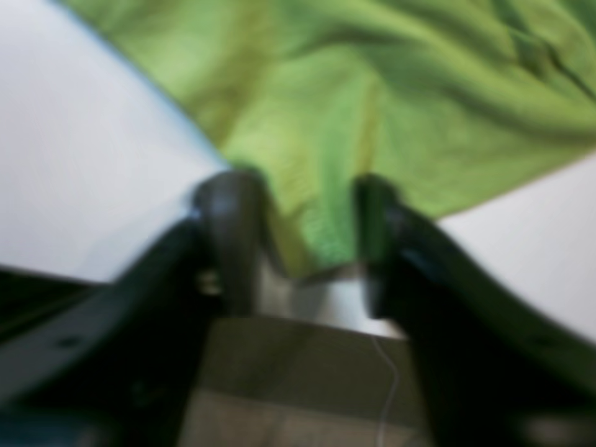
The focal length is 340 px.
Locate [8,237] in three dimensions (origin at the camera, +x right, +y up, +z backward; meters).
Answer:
(-0.094, -0.005, -0.112)

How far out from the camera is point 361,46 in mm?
99

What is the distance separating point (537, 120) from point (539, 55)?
0.062 ft

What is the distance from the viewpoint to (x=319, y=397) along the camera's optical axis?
904 millimetres

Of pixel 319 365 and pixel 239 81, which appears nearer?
pixel 239 81

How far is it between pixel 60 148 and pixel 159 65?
4.3 centimetres

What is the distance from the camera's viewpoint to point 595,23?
3.86 inches

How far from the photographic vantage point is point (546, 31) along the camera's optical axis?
0.318ft

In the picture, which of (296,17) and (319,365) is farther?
(319,365)

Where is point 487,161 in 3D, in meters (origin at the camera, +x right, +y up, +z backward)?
(0.058, 0.019, -0.103)

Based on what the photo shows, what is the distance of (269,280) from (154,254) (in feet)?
0.132

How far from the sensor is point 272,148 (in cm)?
10.1

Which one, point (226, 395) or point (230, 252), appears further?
point (226, 395)

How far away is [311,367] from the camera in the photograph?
895 millimetres

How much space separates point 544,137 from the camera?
0.102 m

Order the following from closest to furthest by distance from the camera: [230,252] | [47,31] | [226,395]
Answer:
[230,252], [47,31], [226,395]

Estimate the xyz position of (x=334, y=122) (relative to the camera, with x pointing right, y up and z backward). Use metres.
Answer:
(0.011, 0.030, -0.101)

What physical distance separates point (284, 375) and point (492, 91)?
2.999ft

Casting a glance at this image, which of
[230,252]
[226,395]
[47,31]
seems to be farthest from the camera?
[226,395]

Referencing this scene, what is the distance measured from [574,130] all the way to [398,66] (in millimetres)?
57

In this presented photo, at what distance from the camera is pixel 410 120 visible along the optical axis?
101 millimetres

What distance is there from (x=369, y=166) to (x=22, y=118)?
110 mm

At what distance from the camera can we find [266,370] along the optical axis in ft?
2.925
